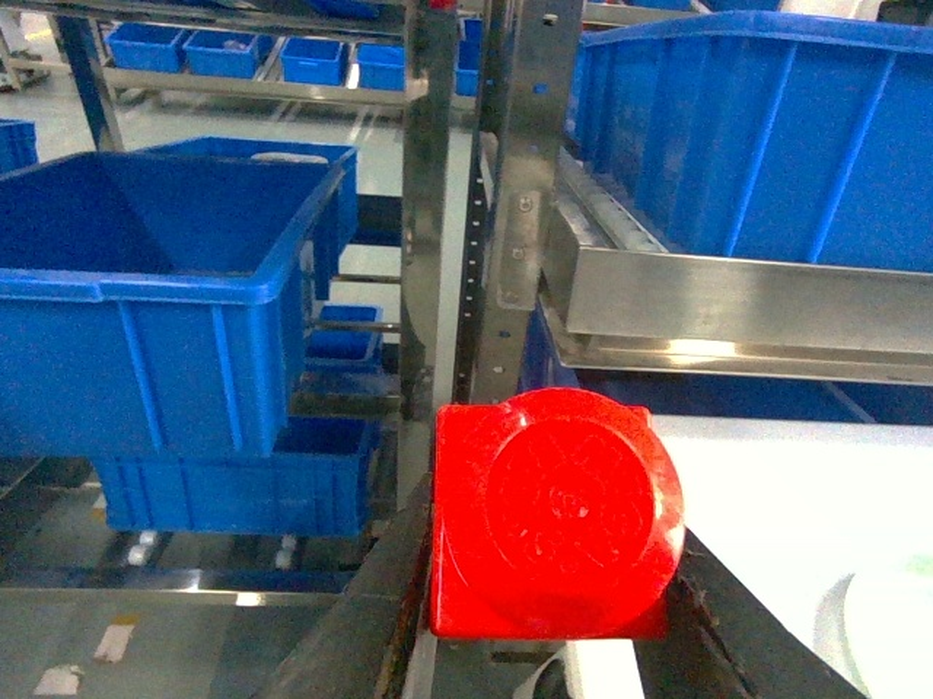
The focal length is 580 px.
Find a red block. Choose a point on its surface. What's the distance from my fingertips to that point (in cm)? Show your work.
Where the fingertips would meet: pixel (527, 490), depth ≈ 10.1 cm
Red block: pixel (559, 501), depth ≈ 6.9 cm
Ahead = object depth − fingertip depth = 6.9 − 10.1 = -3.2 cm
Right of the fingertips ≈ 0.1 cm
Down from the fingertips ≈ -0.6 cm
Straight-line distance = √(ahead² + right² + down²) = √((-3.2)² + 0.1² + (-0.6)²) = 3.3 cm
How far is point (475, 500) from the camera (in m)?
0.071
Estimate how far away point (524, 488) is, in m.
0.071
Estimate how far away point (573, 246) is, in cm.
44.6
